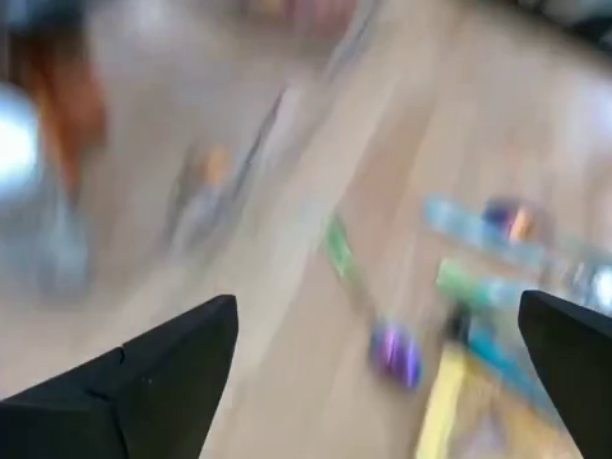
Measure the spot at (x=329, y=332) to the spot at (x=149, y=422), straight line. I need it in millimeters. Around 220 mm
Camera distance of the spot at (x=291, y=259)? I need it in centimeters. Around 30.6 cm
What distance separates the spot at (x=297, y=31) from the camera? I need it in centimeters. Around 43.4 cm
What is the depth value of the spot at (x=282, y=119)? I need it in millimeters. Around 380 mm
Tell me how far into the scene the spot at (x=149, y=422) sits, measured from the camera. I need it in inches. Around 2.7 in
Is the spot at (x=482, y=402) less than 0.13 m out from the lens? No
